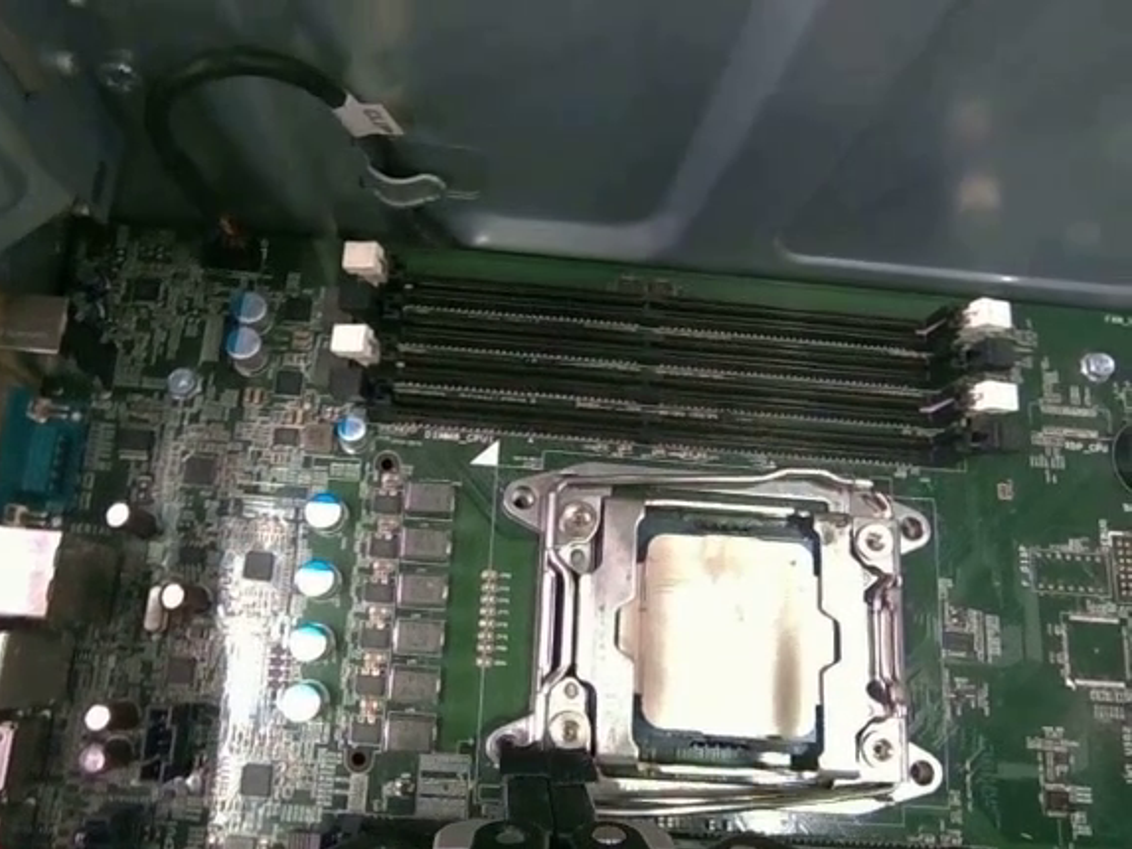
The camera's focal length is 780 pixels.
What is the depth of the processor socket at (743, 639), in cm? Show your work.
Physical size ≈ 8.3 cm
Edges: (538, 639), (899, 639)
Apparent size = 899 − 538 = 361 px
Distance from the camera = focal length × physical size / apparent size = 780 × 8.3 / 361 = 17.9 cm
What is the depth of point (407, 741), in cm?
16.6
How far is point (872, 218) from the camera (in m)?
0.18
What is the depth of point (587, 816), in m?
0.13
